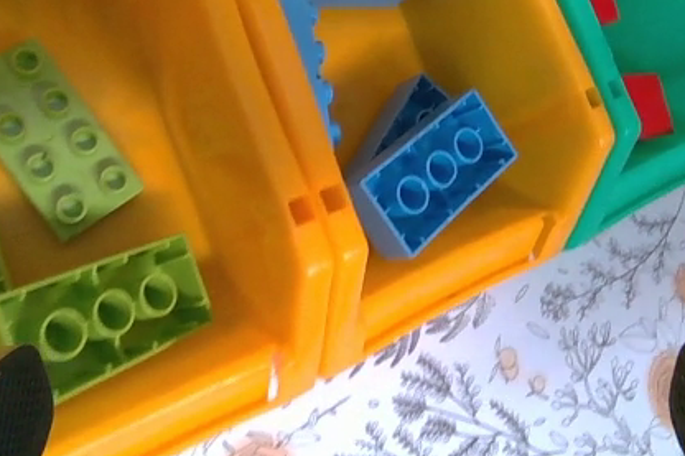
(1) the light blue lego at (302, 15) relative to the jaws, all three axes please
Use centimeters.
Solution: left: 1.9, up: 0.9, forward: 16.4
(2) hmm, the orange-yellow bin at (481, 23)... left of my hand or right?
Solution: right
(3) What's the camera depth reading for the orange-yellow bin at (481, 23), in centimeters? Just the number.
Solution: 25.7
